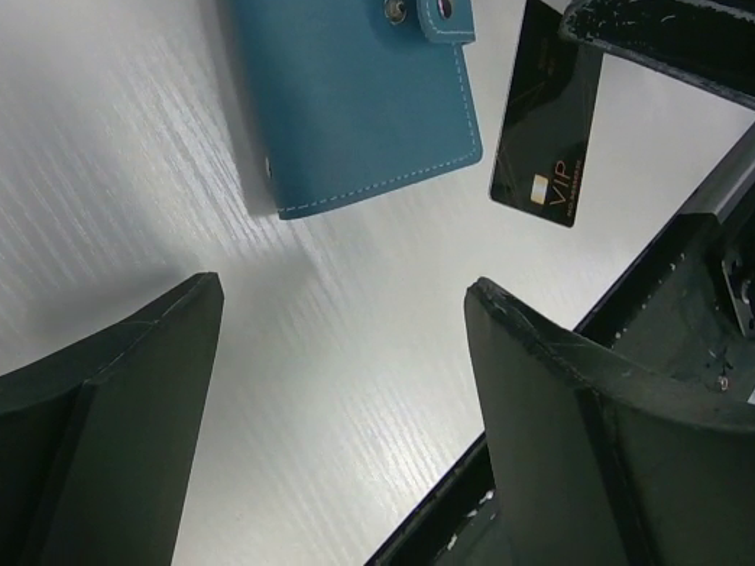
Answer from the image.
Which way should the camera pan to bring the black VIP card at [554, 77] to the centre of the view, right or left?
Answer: right
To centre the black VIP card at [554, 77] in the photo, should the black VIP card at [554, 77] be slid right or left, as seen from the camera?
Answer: left
